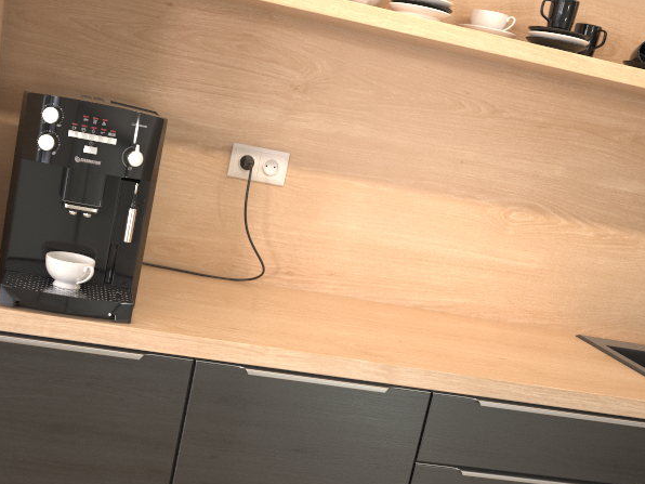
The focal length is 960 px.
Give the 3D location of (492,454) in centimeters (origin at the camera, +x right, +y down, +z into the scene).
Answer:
(36, 45, 204)

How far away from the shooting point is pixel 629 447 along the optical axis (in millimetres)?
2121

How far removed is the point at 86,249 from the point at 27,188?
165 millimetres

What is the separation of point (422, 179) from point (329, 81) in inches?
13.9

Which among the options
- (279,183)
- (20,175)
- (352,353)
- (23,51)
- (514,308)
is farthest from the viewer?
(514,308)

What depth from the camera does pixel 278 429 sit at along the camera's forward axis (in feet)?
6.27

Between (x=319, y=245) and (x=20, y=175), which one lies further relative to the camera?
(x=319, y=245)

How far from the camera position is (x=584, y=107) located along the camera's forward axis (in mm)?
2584

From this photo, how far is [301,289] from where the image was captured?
2492 millimetres

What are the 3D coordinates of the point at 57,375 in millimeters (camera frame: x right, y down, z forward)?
(-500, 251, 1782)

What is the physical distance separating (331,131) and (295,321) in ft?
1.78

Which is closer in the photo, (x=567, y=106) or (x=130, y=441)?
(x=130, y=441)

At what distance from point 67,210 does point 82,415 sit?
1.32 feet

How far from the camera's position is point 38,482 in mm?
1814

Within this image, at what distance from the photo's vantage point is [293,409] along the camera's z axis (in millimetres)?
1912

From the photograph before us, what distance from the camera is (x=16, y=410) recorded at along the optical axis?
1.78 metres

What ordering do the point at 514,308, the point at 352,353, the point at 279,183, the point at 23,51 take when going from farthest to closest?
the point at 514,308 → the point at 279,183 → the point at 23,51 → the point at 352,353

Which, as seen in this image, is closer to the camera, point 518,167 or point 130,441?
point 130,441

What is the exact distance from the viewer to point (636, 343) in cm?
271

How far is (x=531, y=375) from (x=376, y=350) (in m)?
0.36

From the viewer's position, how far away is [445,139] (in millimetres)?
2508

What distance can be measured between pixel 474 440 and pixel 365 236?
26.8 inches

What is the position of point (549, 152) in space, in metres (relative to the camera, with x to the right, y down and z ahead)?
(0.60, -0.24, 2.59)
